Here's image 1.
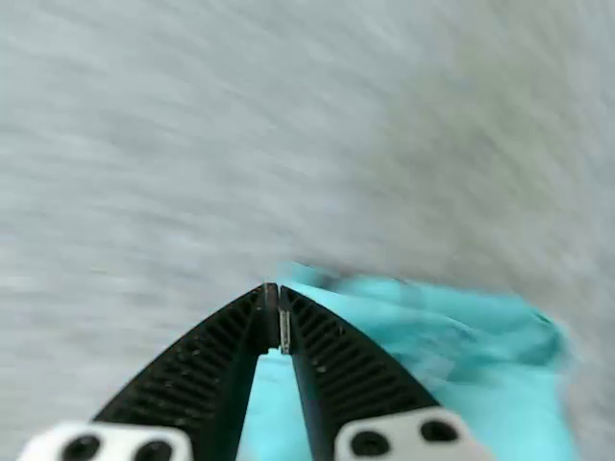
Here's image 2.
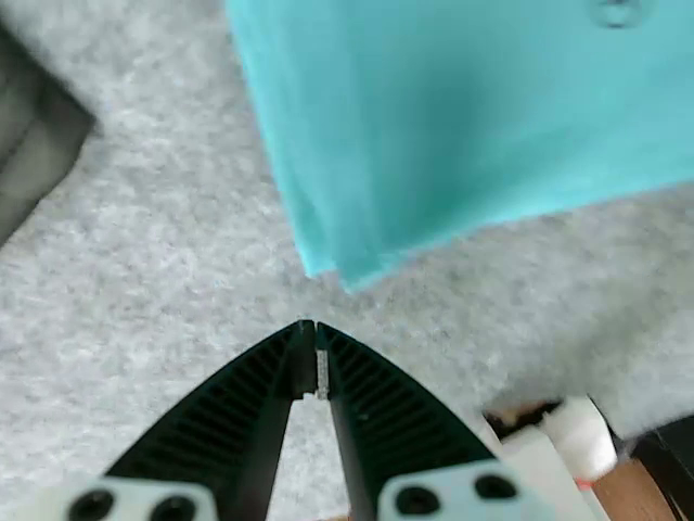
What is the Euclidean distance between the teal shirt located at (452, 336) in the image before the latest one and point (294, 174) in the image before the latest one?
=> It's about 0.122 m.
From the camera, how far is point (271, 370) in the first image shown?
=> I'd estimate 0.229 m.
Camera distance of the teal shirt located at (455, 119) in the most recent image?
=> Depth: 0.140 m.
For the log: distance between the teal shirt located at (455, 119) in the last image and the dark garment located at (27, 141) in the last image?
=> About 0.112 m.
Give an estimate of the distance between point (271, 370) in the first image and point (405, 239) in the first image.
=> Around 0.099 m.
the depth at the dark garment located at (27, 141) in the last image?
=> It's about 0.121 m away.
